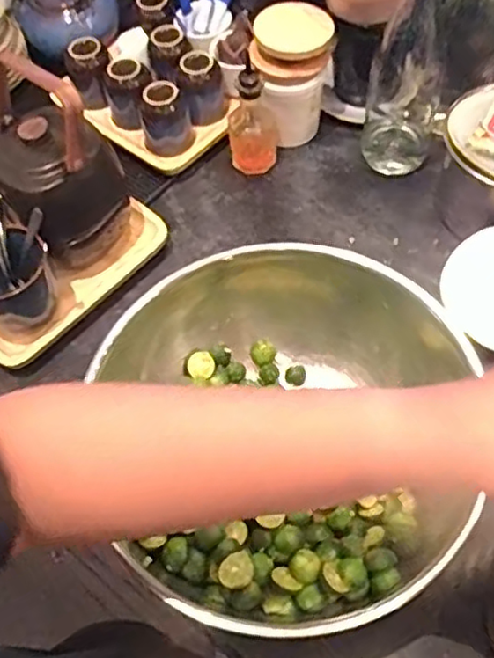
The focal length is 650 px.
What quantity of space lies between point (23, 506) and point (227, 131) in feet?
1.863

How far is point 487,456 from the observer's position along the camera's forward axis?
0.272 m

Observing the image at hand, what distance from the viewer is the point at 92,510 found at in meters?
0.336

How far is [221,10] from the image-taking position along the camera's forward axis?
0.830 meters

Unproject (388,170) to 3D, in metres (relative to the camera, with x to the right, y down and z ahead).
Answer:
(0.175, -0.196, 0.803)

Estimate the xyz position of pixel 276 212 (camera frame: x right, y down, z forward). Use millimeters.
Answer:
(35, -139, 776)

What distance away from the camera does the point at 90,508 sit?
335mm

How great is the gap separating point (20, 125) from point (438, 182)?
18.52 inches

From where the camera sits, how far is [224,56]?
821mm

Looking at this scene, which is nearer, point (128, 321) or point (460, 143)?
point (128, 321)

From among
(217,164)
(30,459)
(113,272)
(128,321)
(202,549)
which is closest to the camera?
(30,459)

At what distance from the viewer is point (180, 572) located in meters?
0.503

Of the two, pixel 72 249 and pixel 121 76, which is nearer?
pixel 72 249

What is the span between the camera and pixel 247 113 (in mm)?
759

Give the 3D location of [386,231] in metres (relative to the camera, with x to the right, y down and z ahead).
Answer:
(0.161, -0.112, 0.750)

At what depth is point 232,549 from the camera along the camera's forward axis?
19.29 inches

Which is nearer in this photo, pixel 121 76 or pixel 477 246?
pixel 477 246

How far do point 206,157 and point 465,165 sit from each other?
0.310m

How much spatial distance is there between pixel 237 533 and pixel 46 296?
0.318m

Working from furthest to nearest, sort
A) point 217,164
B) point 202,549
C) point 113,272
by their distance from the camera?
point 217,164 > point 113,272 > point 202,549

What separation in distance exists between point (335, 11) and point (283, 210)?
0.225m

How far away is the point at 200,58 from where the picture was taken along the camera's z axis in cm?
77.4

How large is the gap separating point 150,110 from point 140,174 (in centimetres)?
7.5
